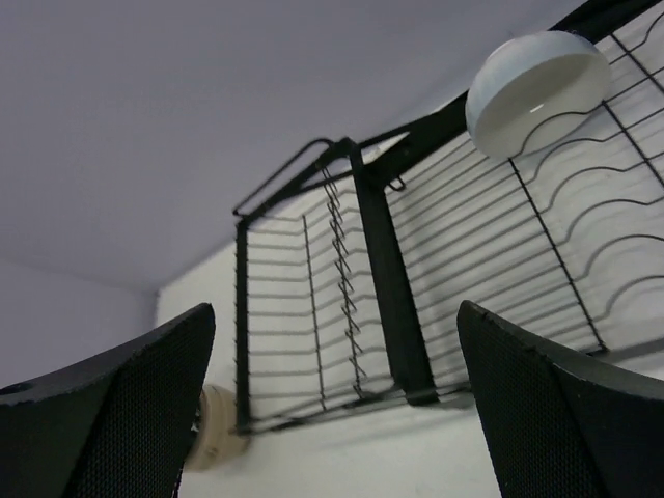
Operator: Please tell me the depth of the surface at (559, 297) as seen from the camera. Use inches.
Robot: 13.6
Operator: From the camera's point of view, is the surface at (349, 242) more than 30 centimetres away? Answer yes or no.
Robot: yes
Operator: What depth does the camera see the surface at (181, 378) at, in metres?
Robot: 0.116
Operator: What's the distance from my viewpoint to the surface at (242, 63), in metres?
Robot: 0.475
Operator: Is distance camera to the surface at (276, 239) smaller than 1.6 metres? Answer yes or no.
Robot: yes
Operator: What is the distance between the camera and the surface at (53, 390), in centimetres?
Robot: 7.2
